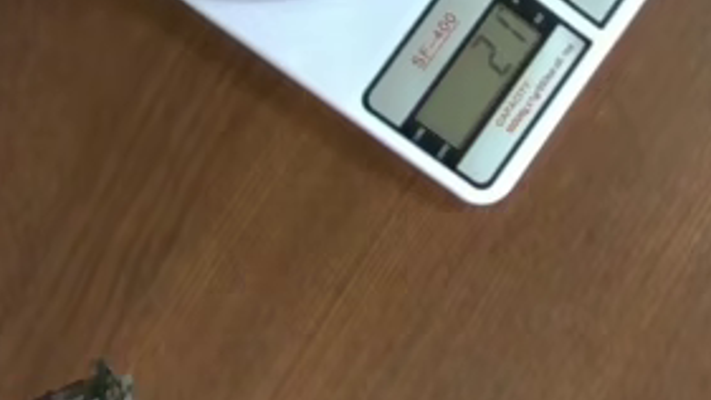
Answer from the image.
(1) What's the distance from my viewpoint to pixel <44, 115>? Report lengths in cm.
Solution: The depth is 33.3 cm.
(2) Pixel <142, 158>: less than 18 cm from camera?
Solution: No
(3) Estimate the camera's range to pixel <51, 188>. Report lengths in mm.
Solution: The camera is 333 mm from pixel <51, 188>.
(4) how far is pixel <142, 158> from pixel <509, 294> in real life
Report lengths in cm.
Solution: 14.6 cm
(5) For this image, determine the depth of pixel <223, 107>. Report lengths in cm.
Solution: It's about 32.4 cm away.
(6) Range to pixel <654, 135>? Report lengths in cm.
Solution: Roughly 30.0 cm.
